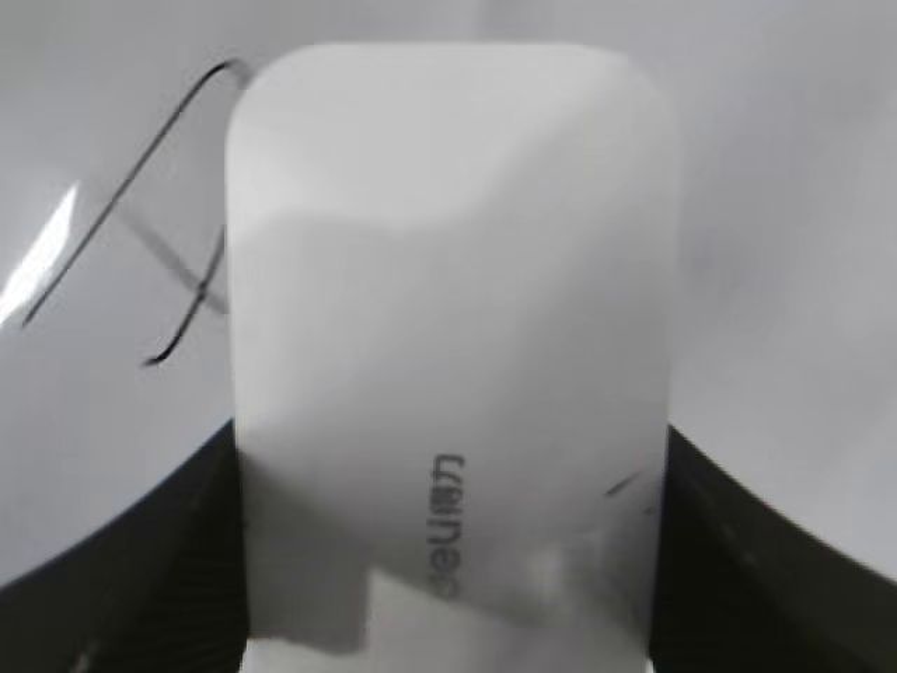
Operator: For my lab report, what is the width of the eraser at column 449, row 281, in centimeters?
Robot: That'd be about 6.1 centimeters.
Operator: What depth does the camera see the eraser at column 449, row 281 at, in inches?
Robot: 3.7 inches from the camera.
